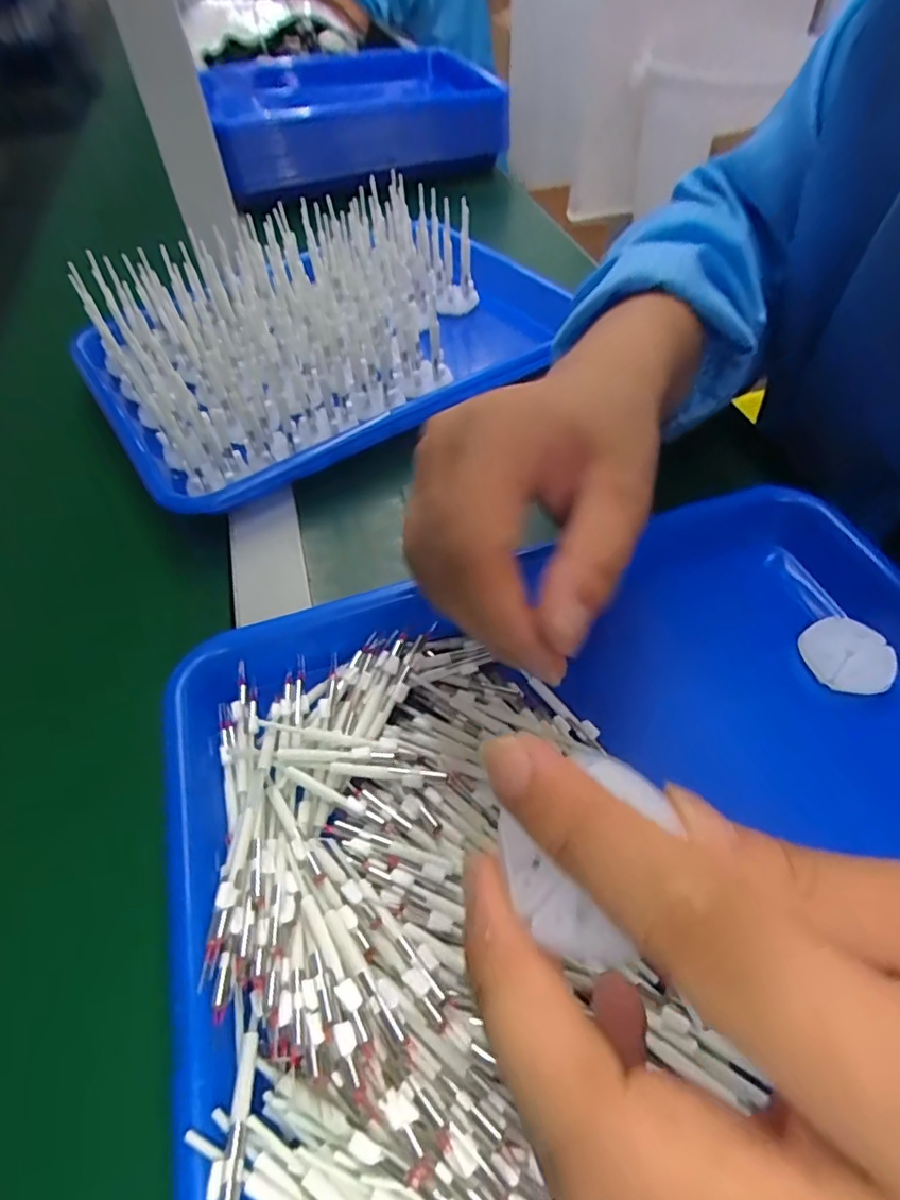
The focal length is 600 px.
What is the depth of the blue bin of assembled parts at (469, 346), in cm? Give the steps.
Edge pixels: (92, 400), (571, 292)
Physical size ~ 35.3 cm
Size in pixels = sqrt((571 - 92)**2 + (400 - 292)**2) = 491 px
Distance from the camera = focal length * physical size / size in pixels = 600 * 35.3 / 491 = 43.1 cm
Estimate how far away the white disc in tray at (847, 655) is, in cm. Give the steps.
Edge pixels: (800, 655), (897, 656)
Physical size ~ 4.4 cm
Size in pixels = sqrt((897 - 800)**2 + (656 - 655)**2) = 97 px
Distance from the camera = focal length * physical size / size in pixels = 600 * 4.4 / 97 = 27.2 cm
